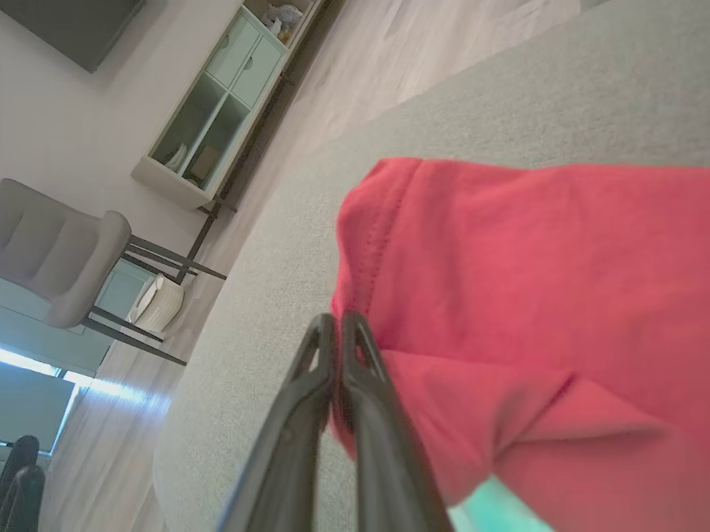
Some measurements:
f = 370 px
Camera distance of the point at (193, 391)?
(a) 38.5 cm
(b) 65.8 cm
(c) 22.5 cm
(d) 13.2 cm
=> (a) 38.5 cm
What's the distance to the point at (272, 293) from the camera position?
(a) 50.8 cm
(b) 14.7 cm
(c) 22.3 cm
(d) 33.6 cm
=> (d) 33.6 cm
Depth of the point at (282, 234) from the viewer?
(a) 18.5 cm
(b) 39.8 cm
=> (b) 39.8 cm
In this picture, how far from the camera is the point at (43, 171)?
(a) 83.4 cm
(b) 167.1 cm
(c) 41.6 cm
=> (b) 167.1 cm
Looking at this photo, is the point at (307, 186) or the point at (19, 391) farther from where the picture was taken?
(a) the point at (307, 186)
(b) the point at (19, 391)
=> (b) the point at (19, 391)
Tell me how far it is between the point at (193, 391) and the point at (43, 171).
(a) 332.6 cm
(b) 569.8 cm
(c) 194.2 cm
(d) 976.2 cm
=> (c) 194.2 cm
